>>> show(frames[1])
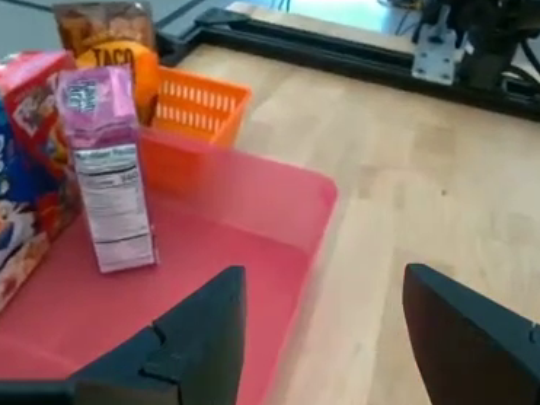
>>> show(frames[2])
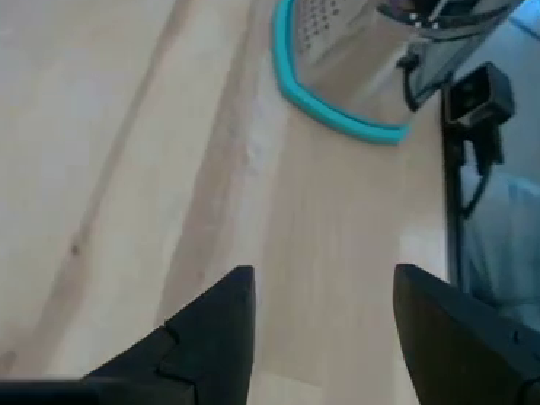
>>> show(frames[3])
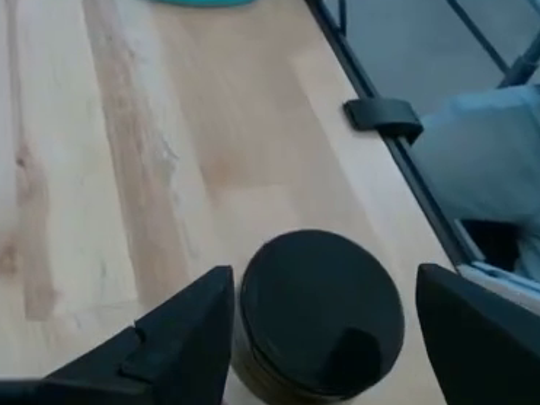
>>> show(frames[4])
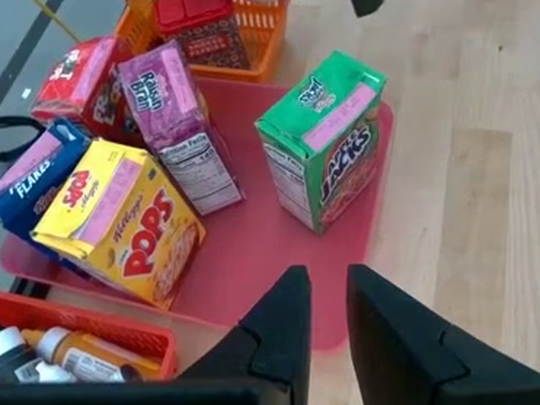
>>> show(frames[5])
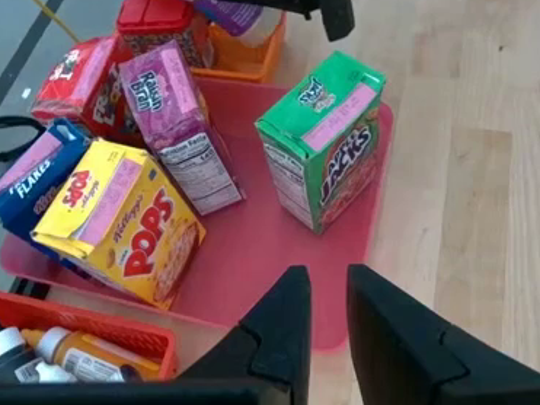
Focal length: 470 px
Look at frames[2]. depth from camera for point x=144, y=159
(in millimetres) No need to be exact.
That's 256 mm.

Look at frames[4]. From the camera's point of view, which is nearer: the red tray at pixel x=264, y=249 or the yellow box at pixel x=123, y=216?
The yellow box is the nearer one.

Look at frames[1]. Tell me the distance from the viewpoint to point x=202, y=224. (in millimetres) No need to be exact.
That's 378 mm.

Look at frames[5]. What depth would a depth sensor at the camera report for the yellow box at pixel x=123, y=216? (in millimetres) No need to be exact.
277 mm from the camera.

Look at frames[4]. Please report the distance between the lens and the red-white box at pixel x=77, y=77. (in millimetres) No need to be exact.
Somewhere near 315 mm.

